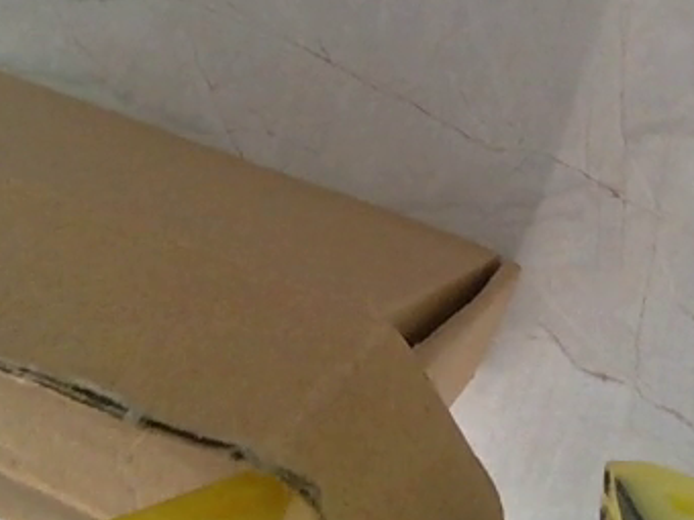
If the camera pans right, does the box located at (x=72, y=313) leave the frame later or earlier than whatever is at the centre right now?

earlier

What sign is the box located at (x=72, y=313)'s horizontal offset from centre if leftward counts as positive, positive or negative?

positive

